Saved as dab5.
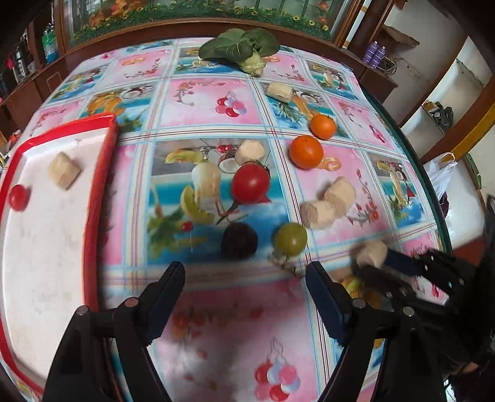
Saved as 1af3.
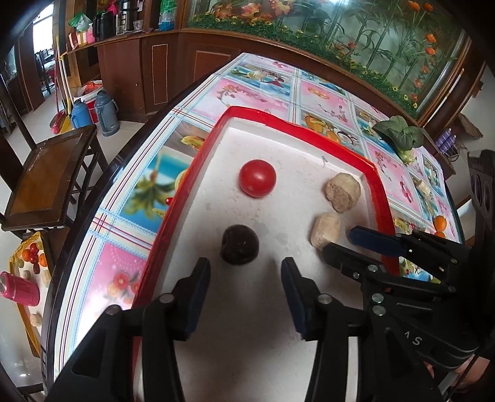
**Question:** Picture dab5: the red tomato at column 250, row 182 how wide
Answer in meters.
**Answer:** Best guess: 0.031 m.

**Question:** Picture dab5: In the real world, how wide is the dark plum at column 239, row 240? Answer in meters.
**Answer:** Something like 0.026 m.

